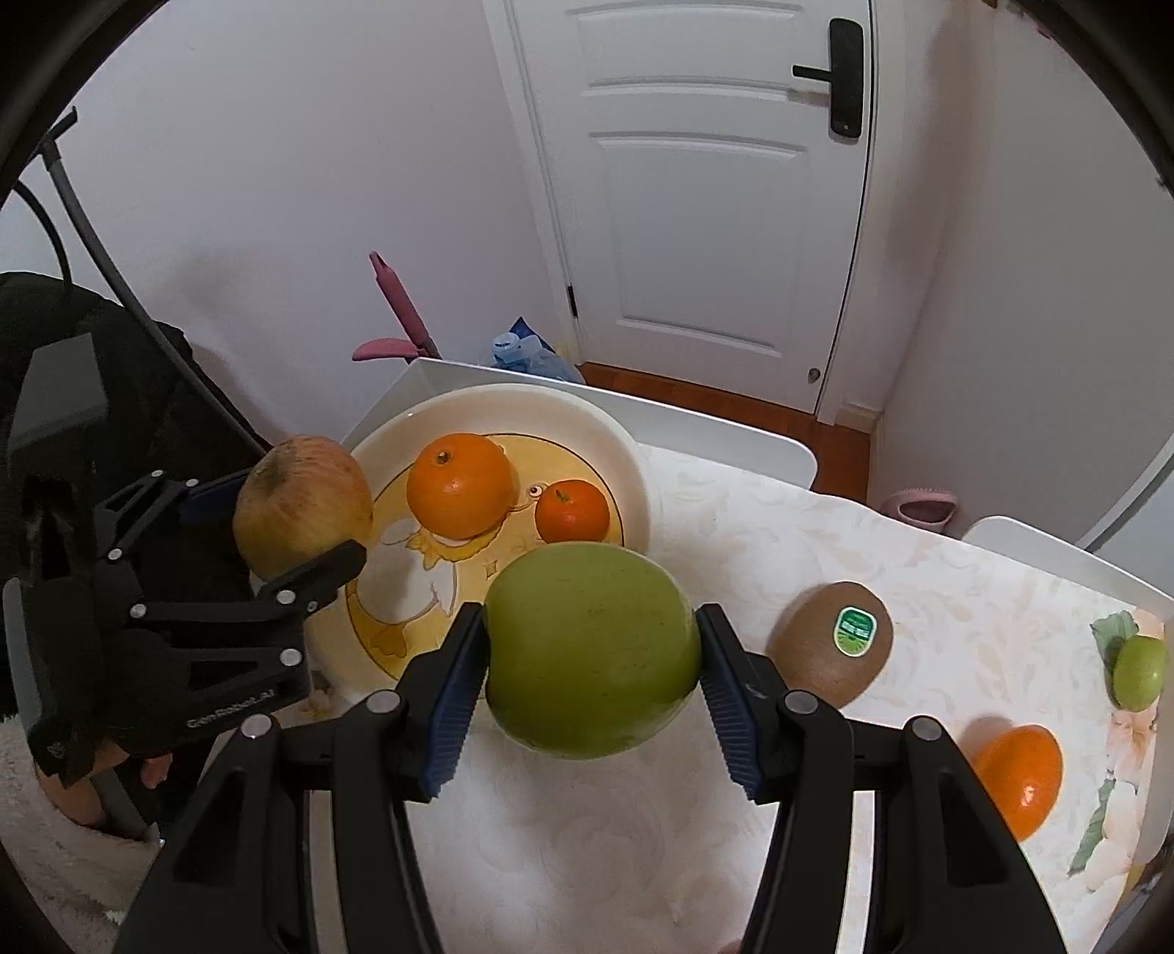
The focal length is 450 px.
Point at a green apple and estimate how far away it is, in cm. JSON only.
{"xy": [593, 634], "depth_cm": 9.2}
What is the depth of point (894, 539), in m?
0.20
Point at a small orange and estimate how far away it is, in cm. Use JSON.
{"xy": [462, 492], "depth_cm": 21.1}
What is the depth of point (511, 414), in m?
0.27
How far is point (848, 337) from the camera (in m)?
0.93
